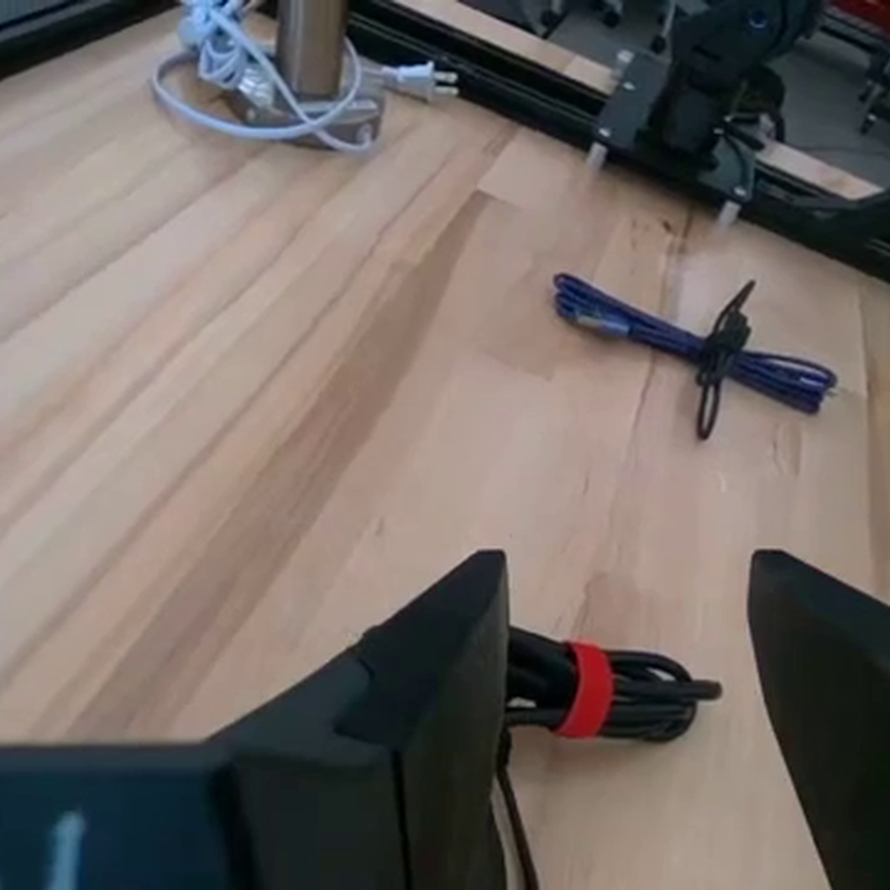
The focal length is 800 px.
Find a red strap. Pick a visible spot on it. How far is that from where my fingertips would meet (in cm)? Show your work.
Where the fingertips would meet: pixel (636, 592), depth ≈ 11.0 cm
Red strap: pixel (597, 683), depth ≈ 25.9 cm
Forward = object depth − fingertip depth = 25.9 − 11.0 = 14.9 cm
Right of the fingertips ≈ 0.1 cm
Down from the fingertips ≈ 5.6 cm
Total distance = √(forward² + right² + down²) = √(14.9² + 0.1² + 5.6²) = 15.9 cm
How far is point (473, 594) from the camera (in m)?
0.089
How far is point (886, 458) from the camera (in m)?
0.458
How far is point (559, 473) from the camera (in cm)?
36.8
